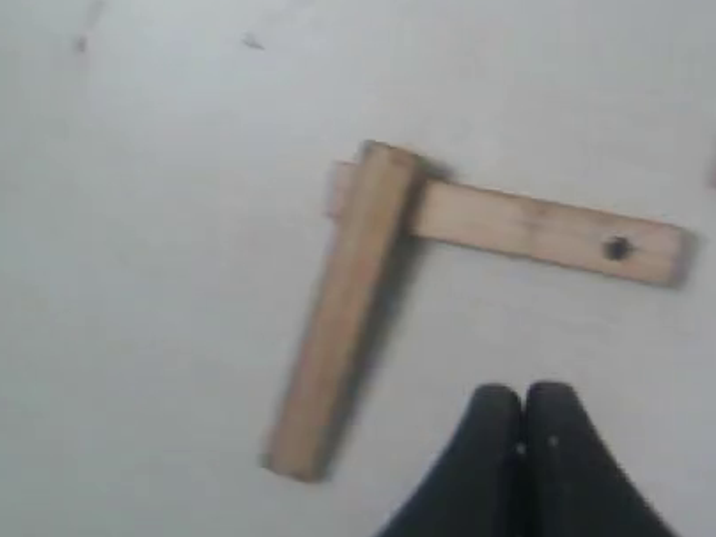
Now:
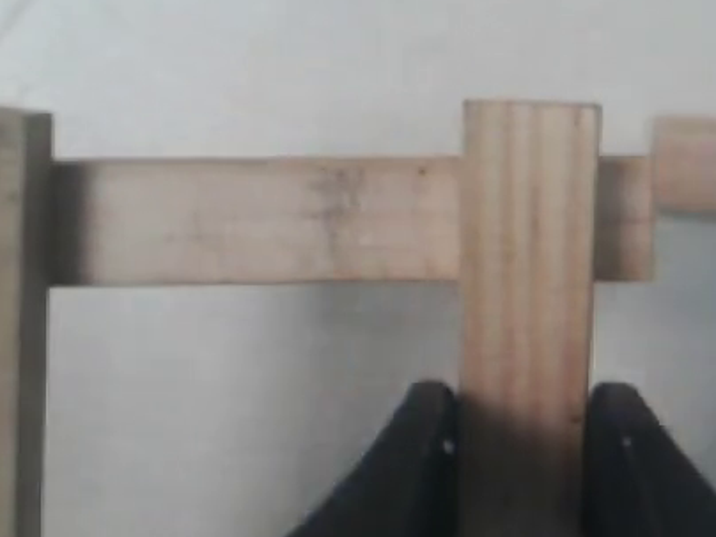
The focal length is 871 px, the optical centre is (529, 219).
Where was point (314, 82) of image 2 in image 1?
[502, 51]
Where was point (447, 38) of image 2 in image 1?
[598, 38]
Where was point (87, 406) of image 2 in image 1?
[316, 234]
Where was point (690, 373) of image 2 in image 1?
[714, 298]
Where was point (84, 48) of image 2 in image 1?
out of view
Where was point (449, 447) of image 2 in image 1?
on the gripper
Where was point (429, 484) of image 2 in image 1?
on the gripper
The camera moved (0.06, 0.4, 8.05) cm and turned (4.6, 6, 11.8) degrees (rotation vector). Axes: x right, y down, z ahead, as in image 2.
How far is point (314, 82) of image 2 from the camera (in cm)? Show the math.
Match in image 1: (502, 51)
Lens distortion: small
With the camera's turn undone = (502, 51) rotated by (-4.6, -6, -11.8) degrees = (385, 139)
Parallax in x = 385 − 314 = 71 px
Pixels from centre = 385 − 529 = -144 px
Depth = (focal length × move right − pixels from centre × move ahead) ÷ parallax = (871 × 0.06 − (-144) × 8.05) ÷ 71 = (52.26 − (-1159.2)) ÷ 71 = 1211.46 ÷ 71 = 17.1 cm
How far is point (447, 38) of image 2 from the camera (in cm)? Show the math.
Match in image 1: (598, 38)
Lens distortion: small
With the camera's turn undone = (598, 38) rotated by (-4.6, -6, -11.8) degrees = (476, 109)
Parallax in y = 109 − 38 = 71 px
Pixels from centre = 109 − 219 = -110 px
Depth = (focal length × move down − pixels from centre × move ahead) ÷ parallax = (871 × 0.4 − (-110) × 8.05) ÷ 71 = (348.4 − (-885.5)) ÷ 71 = 1233.9 ÷ 71 = 17.4 cm
